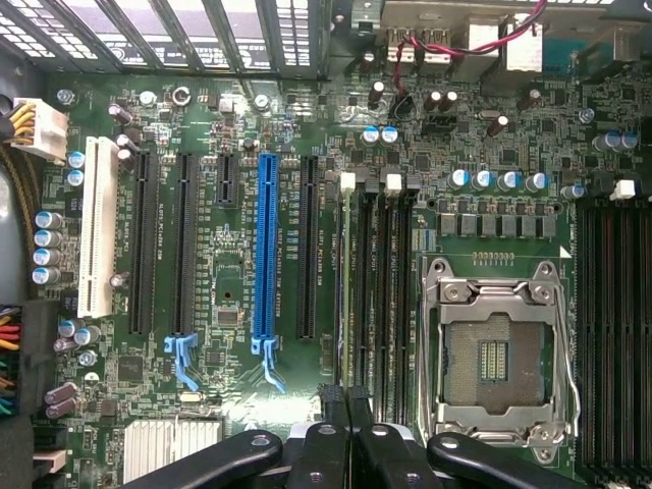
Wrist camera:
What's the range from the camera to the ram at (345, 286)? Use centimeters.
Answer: 19.7cm
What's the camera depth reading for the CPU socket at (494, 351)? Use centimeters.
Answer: 20.2cm
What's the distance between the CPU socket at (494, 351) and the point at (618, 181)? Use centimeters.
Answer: 10.3cm
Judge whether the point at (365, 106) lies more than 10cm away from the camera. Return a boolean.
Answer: true
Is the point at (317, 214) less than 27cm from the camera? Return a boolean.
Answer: true
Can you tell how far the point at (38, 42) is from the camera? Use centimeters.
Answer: 17.8cm
